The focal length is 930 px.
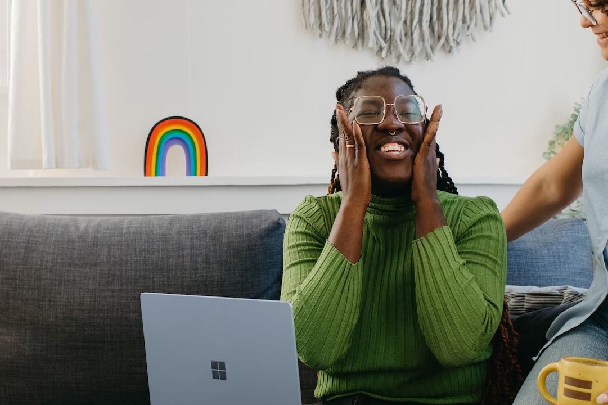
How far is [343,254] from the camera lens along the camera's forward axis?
1605 millimetres

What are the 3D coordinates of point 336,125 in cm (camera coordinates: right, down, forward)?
(7, -16, 193)

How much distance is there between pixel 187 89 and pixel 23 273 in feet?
2.69

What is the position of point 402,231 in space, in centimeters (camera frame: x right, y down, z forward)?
(18, 5, 172)

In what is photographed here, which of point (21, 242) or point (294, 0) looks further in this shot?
point (294, 0)

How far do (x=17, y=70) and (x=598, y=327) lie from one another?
1.67 metres

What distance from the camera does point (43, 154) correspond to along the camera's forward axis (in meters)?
2.46

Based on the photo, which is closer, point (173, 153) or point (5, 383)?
point (5, 383)

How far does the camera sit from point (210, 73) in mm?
2648

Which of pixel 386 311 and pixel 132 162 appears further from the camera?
pixel 132 162

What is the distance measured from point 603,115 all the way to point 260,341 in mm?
729

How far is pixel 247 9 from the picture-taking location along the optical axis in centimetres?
266

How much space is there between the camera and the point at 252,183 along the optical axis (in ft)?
8.37

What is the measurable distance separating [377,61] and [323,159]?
317 mm

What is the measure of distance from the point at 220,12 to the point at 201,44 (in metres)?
0.11

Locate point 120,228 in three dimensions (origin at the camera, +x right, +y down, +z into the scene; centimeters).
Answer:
(-41, 6, 208)

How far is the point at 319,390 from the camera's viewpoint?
1735 millimetres

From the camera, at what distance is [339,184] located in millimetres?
1908

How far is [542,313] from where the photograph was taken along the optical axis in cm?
172

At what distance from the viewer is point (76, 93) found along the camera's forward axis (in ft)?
8.11

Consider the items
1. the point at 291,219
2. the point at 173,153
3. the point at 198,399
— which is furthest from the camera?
the point at 173,153

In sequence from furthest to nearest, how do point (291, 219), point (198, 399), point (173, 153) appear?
point (173, 153), point (291, 219), point (198, 399)

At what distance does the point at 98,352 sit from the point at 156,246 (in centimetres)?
26
